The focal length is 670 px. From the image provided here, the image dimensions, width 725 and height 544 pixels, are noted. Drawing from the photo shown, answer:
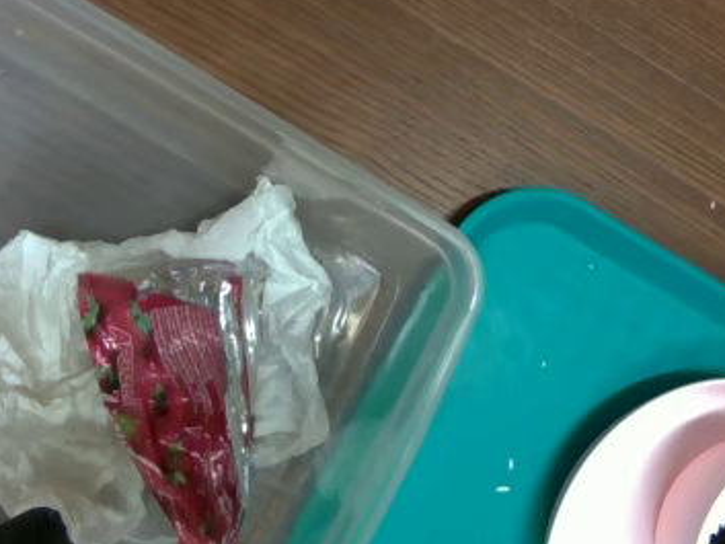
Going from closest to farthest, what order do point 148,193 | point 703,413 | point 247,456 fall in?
point 247,456
point 148,193
point 703,413

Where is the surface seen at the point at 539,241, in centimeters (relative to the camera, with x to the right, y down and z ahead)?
(8.5, -1.5, 31.8)

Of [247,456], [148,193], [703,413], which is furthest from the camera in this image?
[703,413]

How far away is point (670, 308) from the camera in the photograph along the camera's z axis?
0.328m

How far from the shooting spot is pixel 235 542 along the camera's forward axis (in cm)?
26.3

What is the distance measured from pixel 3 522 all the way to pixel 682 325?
0.329m

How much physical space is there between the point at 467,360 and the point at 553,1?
0.178 metres

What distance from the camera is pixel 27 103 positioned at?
0.288 meters

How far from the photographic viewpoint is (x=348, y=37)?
0.311m

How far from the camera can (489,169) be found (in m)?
0.319

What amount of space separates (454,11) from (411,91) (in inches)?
1.72

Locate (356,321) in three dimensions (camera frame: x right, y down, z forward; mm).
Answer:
(-2, 22, 299)

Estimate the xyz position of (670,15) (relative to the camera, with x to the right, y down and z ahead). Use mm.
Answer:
(155, -129, 334)

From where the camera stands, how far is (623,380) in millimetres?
324

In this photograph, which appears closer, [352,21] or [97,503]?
[97,503]

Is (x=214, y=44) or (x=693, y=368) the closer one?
(x=214, y=44)

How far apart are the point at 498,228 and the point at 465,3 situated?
4.23 inches

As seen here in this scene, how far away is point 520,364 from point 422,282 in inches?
2.53

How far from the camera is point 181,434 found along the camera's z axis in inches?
9.78

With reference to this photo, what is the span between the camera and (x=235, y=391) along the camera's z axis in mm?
252

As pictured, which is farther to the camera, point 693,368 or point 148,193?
point 693,368

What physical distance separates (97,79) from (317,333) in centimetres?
14.2

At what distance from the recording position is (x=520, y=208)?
1.020 feet
